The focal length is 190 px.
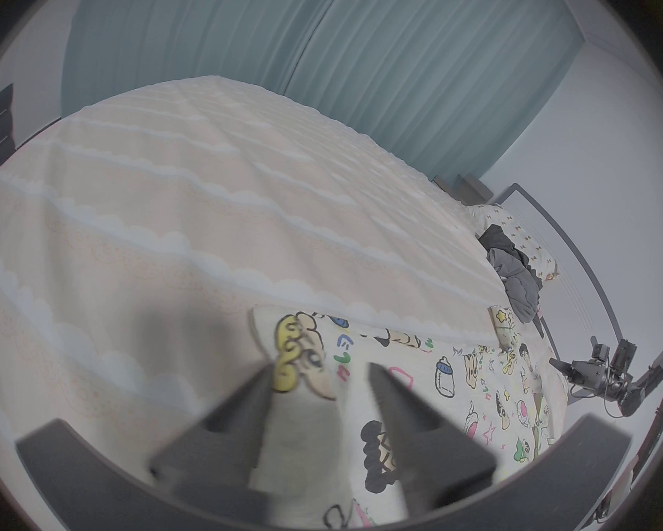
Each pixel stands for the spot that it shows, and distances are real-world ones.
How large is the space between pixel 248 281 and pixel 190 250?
4.3 centimetres

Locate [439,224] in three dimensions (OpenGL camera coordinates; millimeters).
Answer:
(279, 106, -455)

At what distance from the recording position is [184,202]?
119 mm

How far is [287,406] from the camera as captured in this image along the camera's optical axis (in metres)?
0.062

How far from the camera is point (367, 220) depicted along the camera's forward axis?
24.1 centimetres

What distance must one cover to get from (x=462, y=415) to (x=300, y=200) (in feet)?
0.854

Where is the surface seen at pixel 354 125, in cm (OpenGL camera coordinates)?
(14.9, 84.0, -99.7)

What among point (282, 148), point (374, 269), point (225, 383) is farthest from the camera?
point (282, 148)

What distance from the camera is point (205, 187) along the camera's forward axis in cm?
13.9

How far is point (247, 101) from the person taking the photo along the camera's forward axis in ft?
1.241

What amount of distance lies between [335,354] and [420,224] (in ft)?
1.101

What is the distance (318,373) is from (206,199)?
0.151 m

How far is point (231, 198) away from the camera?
0.147 metres

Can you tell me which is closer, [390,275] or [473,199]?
[390,275]

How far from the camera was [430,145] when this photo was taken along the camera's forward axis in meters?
1.148

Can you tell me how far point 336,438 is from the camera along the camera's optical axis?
63 mm

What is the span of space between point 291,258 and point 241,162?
0.137 meters

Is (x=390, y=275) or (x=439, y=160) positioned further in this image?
(x=439, y=160)

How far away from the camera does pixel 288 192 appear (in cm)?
19.3

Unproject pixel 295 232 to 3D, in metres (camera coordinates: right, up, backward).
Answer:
(-0.030, 0.028, -0.161)

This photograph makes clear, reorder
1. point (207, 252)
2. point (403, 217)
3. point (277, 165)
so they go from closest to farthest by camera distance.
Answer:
1. point (207, 252)
2. point (277, 165)
3. point (403, 217)

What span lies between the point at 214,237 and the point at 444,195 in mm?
1209

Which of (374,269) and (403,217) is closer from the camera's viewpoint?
(374,269)
